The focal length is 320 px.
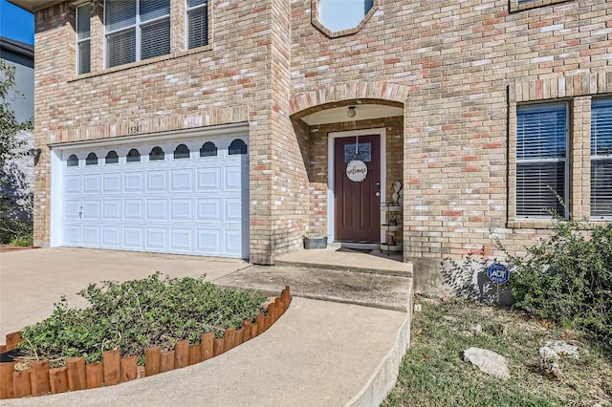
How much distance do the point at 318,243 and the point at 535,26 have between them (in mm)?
4542

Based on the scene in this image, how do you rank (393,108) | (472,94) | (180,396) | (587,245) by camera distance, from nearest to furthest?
(180,396), (587,245), (472,94), (393,108)

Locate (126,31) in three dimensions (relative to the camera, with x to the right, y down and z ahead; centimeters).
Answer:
(-368, -354, 648)

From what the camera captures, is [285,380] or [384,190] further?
[384,190]

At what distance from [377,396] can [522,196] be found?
3684 mm

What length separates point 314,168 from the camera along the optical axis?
638 centimetres

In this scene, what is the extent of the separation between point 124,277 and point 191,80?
347 cm

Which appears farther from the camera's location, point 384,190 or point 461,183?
point 384,190

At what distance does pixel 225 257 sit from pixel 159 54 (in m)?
4.10

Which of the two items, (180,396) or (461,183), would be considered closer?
(180,396)

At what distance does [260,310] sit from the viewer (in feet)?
10.1

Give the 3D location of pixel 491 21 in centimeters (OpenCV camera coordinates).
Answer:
(257, -253, 439)

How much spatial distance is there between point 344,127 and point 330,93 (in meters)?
1.12

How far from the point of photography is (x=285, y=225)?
5.43 metres

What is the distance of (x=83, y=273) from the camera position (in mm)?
4773

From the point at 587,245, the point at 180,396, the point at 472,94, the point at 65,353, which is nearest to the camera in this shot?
the point at 180,396

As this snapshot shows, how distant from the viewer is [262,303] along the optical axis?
10.8ft

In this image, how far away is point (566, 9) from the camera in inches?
161

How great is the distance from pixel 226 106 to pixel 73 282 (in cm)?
343

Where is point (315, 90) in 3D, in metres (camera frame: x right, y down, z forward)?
(0.15, -1.91, 5.32)

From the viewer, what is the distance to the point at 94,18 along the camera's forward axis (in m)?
6.62

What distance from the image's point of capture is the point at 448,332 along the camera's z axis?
3328 millimetres

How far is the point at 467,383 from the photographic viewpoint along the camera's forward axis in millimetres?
2400
